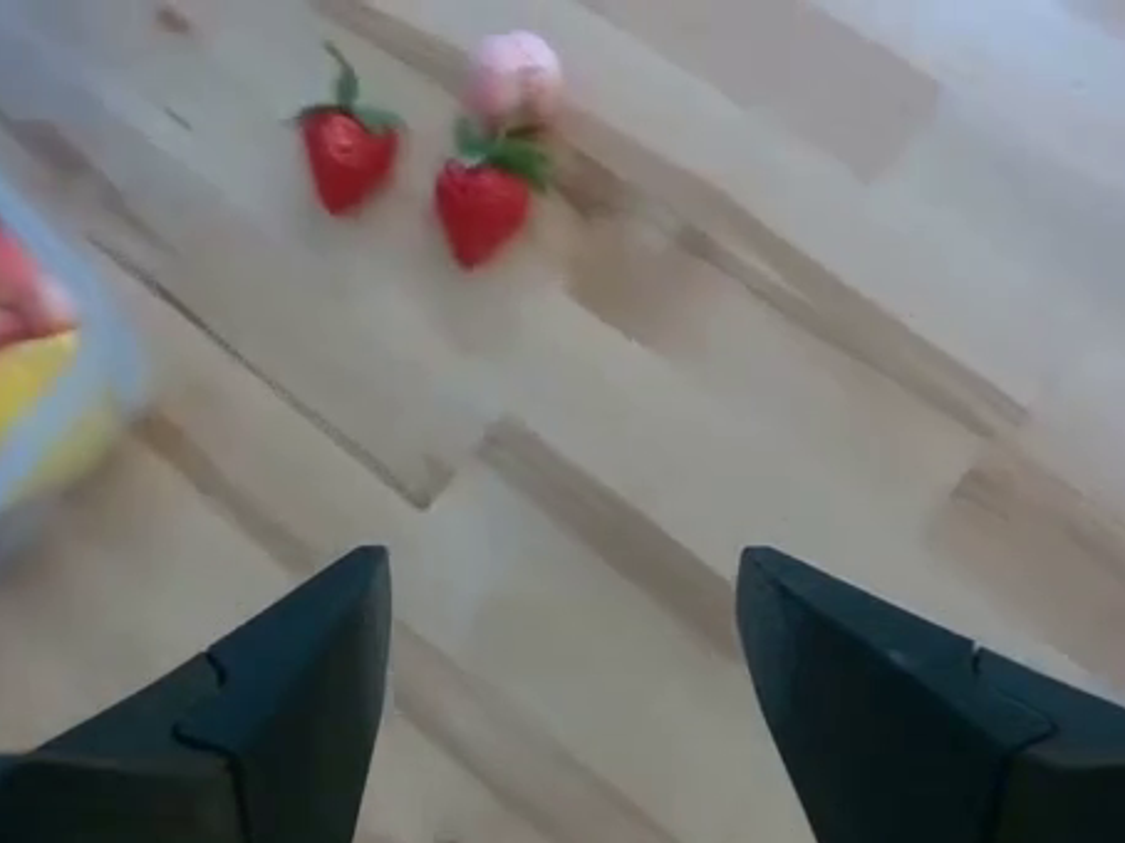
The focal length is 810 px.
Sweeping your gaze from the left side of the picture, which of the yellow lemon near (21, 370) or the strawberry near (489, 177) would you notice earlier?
The yellow lemon.
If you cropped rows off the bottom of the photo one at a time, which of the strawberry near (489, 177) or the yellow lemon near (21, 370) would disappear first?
The yellow lemon.
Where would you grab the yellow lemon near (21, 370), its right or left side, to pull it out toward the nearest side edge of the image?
Left.
